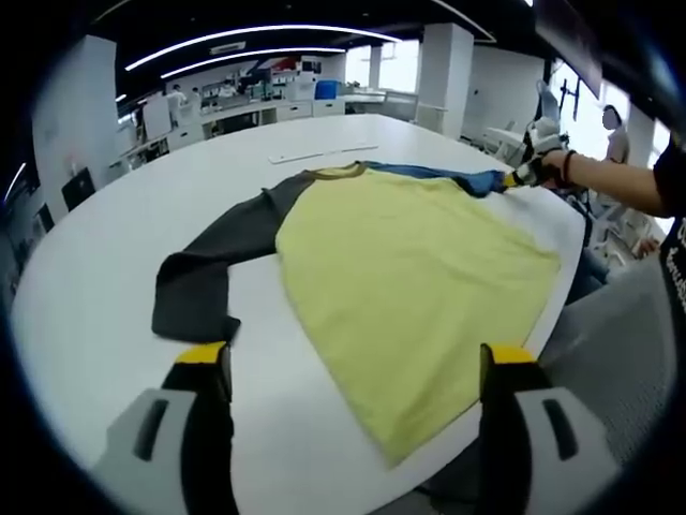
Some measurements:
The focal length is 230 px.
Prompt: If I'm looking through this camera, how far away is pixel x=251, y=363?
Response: about 6.4 in

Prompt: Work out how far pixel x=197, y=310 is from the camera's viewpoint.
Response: about 7.4 in

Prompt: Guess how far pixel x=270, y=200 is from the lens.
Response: about 13.2 in

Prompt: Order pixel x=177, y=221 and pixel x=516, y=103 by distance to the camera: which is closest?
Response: pixel x=177, y=221

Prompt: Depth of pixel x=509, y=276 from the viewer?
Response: about 9.5 in

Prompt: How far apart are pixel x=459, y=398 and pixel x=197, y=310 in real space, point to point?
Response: about 9.9 in

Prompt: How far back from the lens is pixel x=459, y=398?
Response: about 5.6 in

